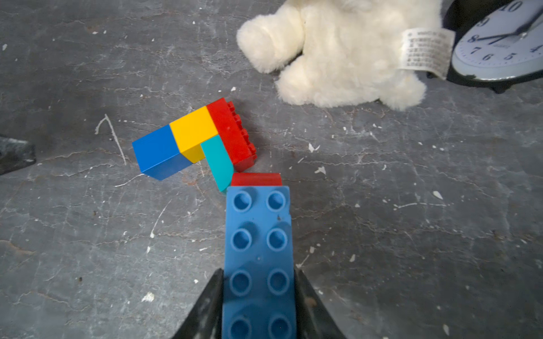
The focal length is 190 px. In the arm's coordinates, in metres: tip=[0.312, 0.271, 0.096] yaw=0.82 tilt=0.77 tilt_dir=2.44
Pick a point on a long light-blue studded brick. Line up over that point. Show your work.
Long light-blue studded brick: at (259, 307)
Where the gripper would land: (262, 278)
Error right in the image ~ -0.001 m
Error up in the image ~ -0.008 m
Image right, in the arm's axes = (cos(yaw), sin(yaw)) = (cos(0.82), sin(0.82)) = (0.682, 0.731)
Image up, in the arm's axes = (-sin(yaw), cos(yaw)) = (-0.731, 0.682)
Move = error right * image right + error up * image up = -0.001 * (0.682, 0.731) + (-0.008) * (-0.731, 0.682) = (0.005, -0.006) m
New position = tip + move = (0.312, 0.271) + (0.005, -0.006) = (0.317, 0.265) m
Length of the move = sqrt(0.005**2 + (-0.006)**2) = 0.008 m
Lined up before moving (within 0.02 m)? 0.008 < 0.02, so yes
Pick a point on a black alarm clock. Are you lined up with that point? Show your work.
Black alarm clock: at (487, 50)
Where the gripper would land: (262, 278)
Error right in the image ~ 0.206 m
Error up in the image ~ 0.172 m
Image right, in the arm's axes = (cos(yaw), sin(yaw)) = (cos(0.82), sin(0.82)) = (0.682, 0.731)
Image up, in the arm's axes = (-sin(yaw), cos(yaw)) = (-0.731, 0.682)
Move = error right * image right + error up * image up = 0.206 * (0.682, 0.731) + 0.172 * (-0.731, 0.682) = (0.015, 0.268) m
New position = tip + move = (0.312, 0.271) + (0.015, 0.268) = (0.327, 0.539) m
Length of the move = sqrt(0.015**2 + 0.268**2) = 0.268 m
Lined up (within 0.02 m)? 0.268 >= 0.02, so no
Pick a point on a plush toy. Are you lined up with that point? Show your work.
Plush toy: at (346, 34)
Where the gripper would land: (262, 278)
Error right in the image ~ 0.059 m
Error up in the image ~ 0.147 m
Image right, in the arm's axes = (cos(yaw), sin(yaw)) = (cos(0.82), sin(0.82)) = (0.682, 0.731)
Image up, in the arm's axes = (-sin(yaw), cos(yaw)) = (-0.731, 0.682)
Move = error right * image right + error up * image up = 0.059 * (0.682, 0.731) + 0.147 * (-0.731, 0.682) = (-0.067, 0.143) m
New position = tip + move = (0.312, 0.271) + (-0.067, 0.143) = (0.245, 0.414) m
Length of the move = sqrt((-0.067)**2 + 0.143**2) = 0.158 m
Lined up (within 0.02 m)? 0.158 >= 0.02, so no
